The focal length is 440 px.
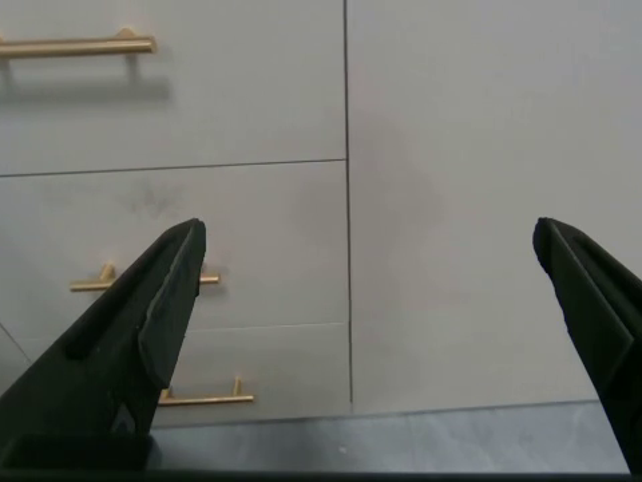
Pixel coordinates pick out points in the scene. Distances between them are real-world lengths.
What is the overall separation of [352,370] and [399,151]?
324 mm

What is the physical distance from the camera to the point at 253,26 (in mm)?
295

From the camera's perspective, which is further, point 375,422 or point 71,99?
point 375,422

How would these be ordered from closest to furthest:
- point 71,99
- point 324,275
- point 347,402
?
point 71,99 < point 324,275 < point 347,402

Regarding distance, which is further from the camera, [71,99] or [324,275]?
[324,275]

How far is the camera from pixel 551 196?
1.317ft

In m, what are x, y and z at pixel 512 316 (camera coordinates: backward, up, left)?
(-0.521, -0.093, -0.236)

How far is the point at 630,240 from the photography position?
448 mm

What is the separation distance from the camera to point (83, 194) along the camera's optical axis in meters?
0.38

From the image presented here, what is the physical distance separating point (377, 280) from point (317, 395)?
239 millimetres

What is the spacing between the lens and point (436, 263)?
45.1 cm

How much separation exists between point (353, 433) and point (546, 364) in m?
0.32

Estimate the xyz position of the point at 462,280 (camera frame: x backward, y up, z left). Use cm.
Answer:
(-47.2, -4.4, -15.6)

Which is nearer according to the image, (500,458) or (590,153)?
(590,153)

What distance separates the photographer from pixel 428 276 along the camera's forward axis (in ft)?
1.52

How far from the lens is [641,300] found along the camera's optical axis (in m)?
0.09

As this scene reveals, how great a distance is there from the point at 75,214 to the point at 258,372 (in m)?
0.29

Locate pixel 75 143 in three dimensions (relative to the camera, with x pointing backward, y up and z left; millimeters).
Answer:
(-349, 76, 192)

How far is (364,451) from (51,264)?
53.0 cm

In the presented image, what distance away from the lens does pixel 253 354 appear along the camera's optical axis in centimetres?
54.3

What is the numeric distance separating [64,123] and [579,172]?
433mm

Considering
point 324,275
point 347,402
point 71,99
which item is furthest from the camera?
point 347,402

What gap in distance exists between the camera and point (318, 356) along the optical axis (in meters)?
0.55
